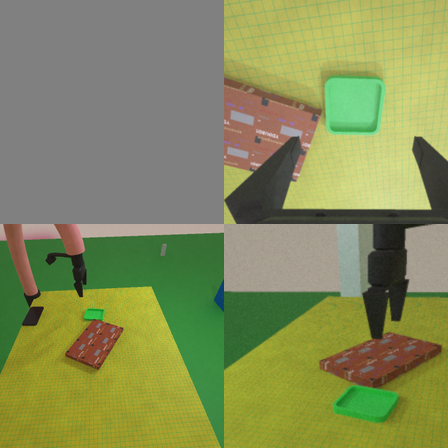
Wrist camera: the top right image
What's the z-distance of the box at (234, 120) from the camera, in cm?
Around 30.5 cm
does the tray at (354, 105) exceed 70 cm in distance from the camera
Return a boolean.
False
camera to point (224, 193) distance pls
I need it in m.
Around 0.422 m
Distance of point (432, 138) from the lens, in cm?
Around 32.6 cm
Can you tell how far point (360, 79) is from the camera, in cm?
Around 27.1 cm
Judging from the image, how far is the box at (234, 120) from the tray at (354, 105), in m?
Around 0.179 m
